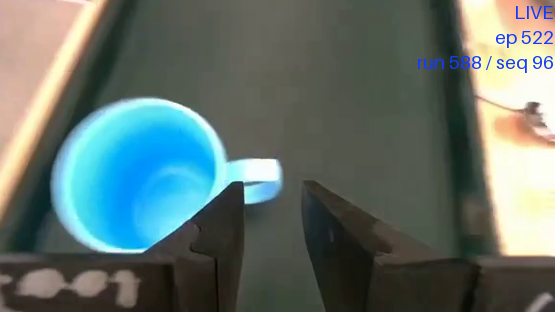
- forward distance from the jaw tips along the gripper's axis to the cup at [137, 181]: 12 cm
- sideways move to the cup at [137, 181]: 9 cm to the left
